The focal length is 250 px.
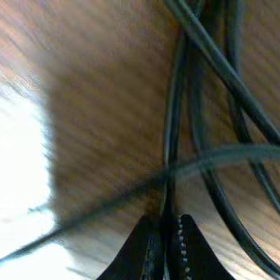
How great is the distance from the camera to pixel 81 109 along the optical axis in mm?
81

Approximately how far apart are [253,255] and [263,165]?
0.142ft

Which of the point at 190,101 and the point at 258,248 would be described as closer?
the point at 190,101

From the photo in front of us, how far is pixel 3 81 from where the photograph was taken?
0.076 metres

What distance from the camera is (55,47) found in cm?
7.5

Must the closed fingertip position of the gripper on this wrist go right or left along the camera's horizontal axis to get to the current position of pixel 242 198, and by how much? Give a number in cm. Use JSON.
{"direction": "right", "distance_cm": 3.2}

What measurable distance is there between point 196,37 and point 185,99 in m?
0.020

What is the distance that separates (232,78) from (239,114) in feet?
0.045

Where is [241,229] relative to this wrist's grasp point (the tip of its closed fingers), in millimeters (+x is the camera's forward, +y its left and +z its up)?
(6, -33, -3)

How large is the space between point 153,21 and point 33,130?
49 millimetres

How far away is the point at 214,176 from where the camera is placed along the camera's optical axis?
0.302 feet

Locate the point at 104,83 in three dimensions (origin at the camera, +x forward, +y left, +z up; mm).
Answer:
(80, 11, 17)

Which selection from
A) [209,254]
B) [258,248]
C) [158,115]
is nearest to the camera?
[209,254]

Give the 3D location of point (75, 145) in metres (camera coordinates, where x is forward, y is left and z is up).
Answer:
(0.084, 0.021, -0.002)

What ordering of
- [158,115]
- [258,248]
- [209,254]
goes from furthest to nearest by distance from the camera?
[258,248]
[158,115]
[209,254]

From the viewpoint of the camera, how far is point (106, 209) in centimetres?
9.2

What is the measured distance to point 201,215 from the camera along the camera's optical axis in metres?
0.096

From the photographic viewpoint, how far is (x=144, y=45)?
7.7 centimetres

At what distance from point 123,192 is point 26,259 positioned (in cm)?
4.2

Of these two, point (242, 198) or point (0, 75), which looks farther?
point (242, 198)

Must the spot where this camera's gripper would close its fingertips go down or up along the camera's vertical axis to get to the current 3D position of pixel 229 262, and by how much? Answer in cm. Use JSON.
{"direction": "down", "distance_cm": 1.9}

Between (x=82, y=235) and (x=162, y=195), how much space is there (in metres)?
0.032

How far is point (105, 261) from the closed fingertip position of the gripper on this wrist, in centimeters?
2.6

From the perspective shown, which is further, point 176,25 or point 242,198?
point 242,198

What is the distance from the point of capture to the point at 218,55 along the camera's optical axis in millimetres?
78

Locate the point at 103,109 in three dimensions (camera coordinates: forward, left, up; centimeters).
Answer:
(8.2, 1.1, 1.0)

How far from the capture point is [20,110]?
79 mm
